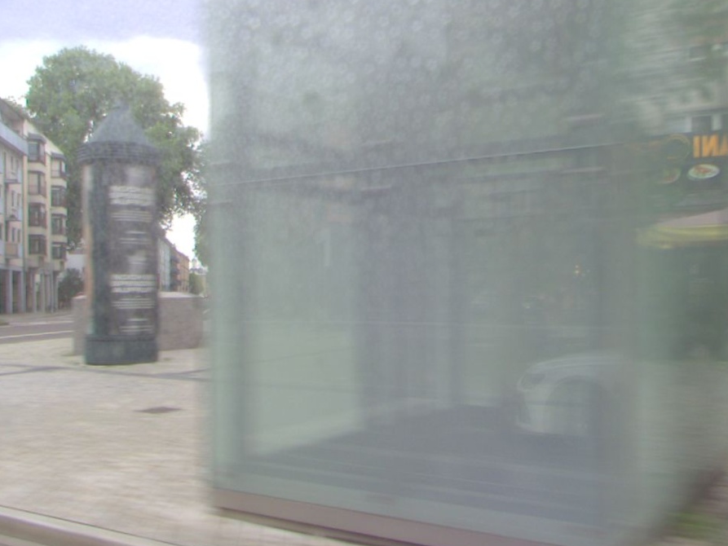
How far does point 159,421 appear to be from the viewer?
9968mm

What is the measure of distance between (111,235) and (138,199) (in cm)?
92

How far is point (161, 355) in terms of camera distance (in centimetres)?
1796

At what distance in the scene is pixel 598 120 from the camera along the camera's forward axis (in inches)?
151

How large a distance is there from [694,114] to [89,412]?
8.53m

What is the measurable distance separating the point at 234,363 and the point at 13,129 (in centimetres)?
6446

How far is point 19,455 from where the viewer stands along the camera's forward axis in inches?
296

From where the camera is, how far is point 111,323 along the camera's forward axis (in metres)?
16.6

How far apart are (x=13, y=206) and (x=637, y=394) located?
222 ft

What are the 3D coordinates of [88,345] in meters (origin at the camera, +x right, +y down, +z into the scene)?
(-5.69, 1.46, 16.90)

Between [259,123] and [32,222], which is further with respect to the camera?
[32,222]

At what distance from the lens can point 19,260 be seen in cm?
6657

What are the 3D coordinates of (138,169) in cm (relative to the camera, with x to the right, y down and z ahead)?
(-466, -204, 1697)

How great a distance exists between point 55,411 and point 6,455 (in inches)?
131

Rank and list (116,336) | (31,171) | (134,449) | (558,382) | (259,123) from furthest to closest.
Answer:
(31,171) > (116,336) > (134,449) > (259,123) > (558,382)

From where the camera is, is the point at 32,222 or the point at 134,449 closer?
the point at 134,449

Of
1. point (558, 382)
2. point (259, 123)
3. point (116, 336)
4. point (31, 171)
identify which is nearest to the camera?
point (558, 382)

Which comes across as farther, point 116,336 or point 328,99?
point 116,336

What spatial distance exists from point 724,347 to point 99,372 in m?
11.7

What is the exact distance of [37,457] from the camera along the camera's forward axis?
750 centimetres

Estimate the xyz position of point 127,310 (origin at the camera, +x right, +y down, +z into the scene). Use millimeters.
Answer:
(-4848, 740, 16747)

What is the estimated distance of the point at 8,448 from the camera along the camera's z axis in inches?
317

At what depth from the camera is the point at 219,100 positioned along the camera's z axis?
535cm
